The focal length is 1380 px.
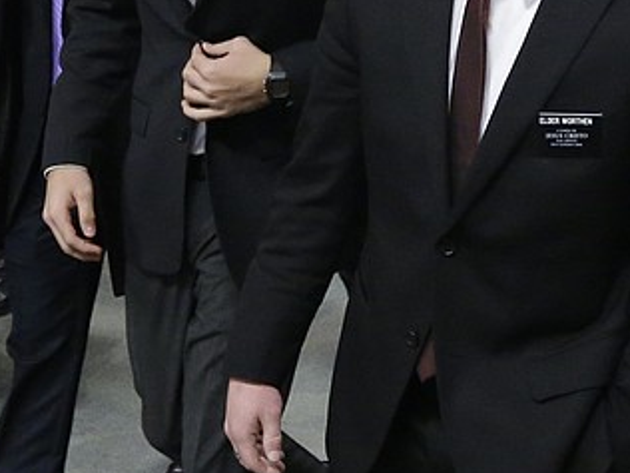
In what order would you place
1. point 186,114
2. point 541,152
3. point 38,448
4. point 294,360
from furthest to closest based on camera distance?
point 38,448 > point 186,114 > point 294,360 > point 541,152

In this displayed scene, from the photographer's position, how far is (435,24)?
1695 mm

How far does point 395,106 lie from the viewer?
1.72 m

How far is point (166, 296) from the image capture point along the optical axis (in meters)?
2.44

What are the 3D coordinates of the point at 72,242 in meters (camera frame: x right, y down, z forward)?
(-0.41, 0.01, 2.37)

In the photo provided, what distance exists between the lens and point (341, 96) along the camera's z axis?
5.98 feet

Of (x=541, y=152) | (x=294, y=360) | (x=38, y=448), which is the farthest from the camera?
(x=38, y=448)

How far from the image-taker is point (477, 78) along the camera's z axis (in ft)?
5.50

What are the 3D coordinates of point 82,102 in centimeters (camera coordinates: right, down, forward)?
(-41, -24, 245)

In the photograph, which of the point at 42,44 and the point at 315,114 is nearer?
the point at 315,114

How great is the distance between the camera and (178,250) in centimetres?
235

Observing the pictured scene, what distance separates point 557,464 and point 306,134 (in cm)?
55

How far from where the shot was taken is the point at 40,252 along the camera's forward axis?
2.82 m

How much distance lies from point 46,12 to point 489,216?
1545 millimetres

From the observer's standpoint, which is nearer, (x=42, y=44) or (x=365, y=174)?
(x=365, y=174)

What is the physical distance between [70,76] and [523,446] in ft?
3.86

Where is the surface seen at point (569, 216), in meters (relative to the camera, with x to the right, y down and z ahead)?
(0.31, -0.02, 1.65)

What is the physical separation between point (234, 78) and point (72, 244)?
43 centimetres

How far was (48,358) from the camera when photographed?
9.18ft

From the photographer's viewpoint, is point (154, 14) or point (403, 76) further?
point (154, 14)

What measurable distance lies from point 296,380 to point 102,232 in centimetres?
148

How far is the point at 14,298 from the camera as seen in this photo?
283cm

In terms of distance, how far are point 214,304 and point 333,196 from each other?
56 cm
